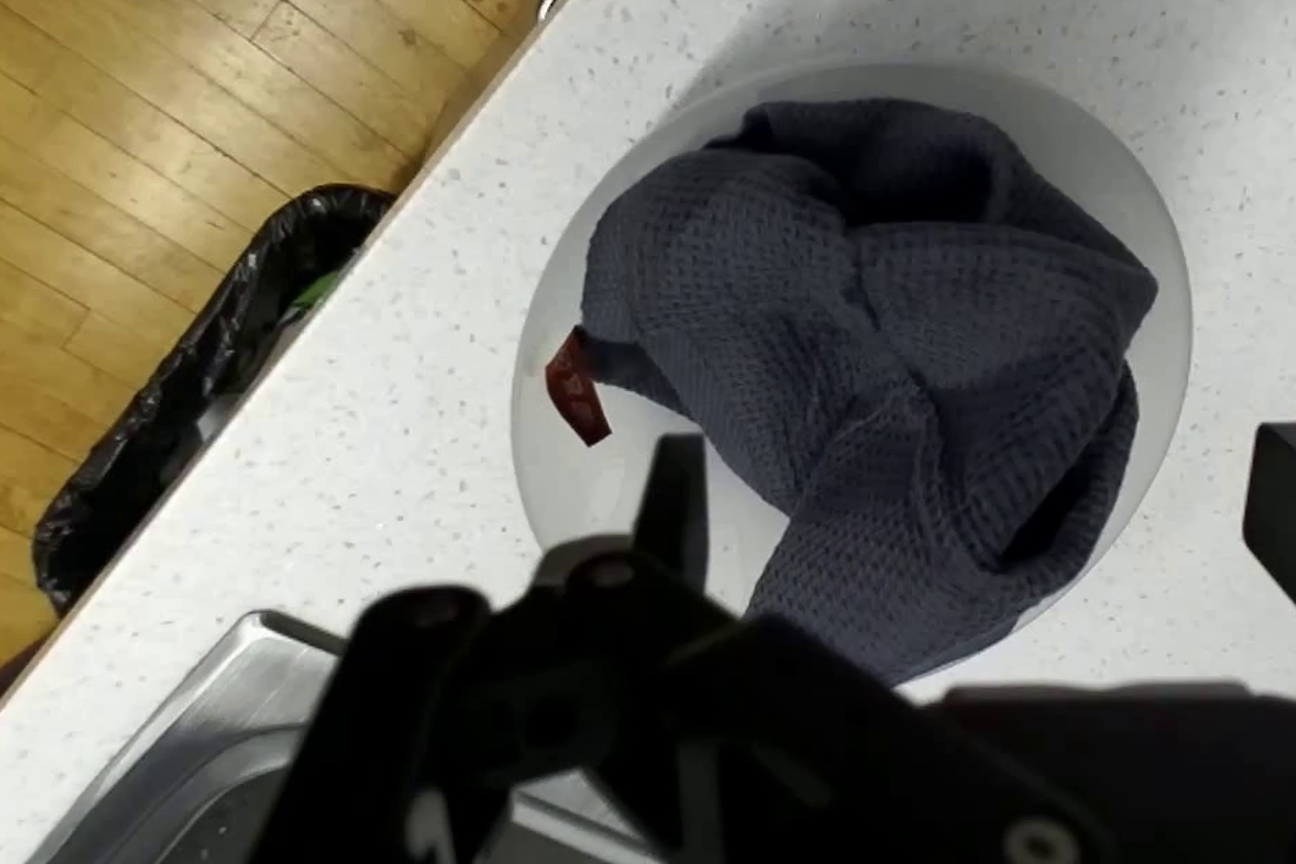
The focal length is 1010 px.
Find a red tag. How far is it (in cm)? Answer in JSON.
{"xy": [578, 391], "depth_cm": 29.4}
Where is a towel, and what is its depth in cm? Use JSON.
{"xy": [918, 353], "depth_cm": 29.0}
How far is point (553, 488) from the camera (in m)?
0.29
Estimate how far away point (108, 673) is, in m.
0.36
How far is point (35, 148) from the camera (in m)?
1.06
